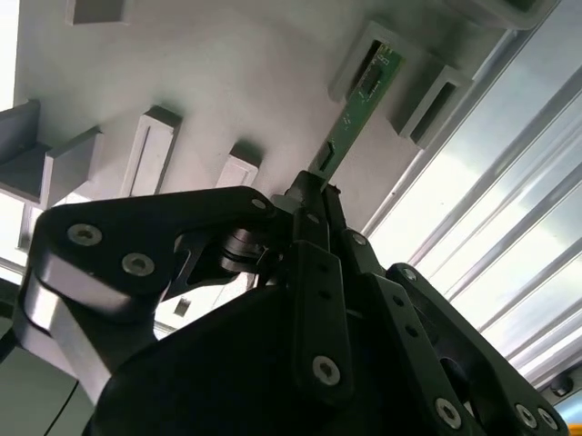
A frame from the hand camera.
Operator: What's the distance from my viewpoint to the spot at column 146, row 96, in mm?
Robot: 185mm
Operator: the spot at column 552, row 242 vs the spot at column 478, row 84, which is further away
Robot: the spot at column 552, row 242
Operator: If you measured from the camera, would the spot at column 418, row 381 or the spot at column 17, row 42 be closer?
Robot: the spot at column 418, row 381
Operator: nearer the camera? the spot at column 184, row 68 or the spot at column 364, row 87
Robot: the spot at column 364, row 87
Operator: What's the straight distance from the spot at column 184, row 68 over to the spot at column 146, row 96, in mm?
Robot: 26mm
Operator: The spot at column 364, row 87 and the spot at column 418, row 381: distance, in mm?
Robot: 120mm
